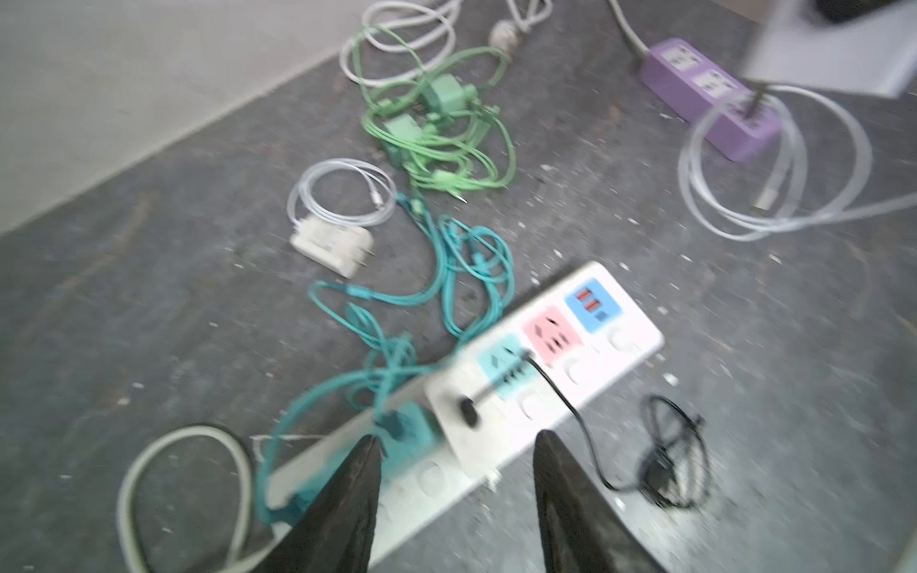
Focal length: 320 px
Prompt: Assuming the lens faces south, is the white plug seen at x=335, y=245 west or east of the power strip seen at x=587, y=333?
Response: east

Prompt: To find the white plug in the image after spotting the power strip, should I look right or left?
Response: left

